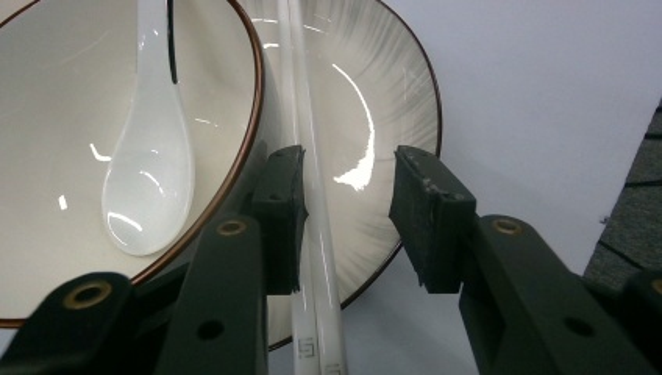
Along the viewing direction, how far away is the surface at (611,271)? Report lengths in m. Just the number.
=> 0.759
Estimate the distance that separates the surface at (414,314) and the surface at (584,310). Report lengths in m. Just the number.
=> 0.079
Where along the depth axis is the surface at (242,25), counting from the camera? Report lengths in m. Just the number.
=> 0.099
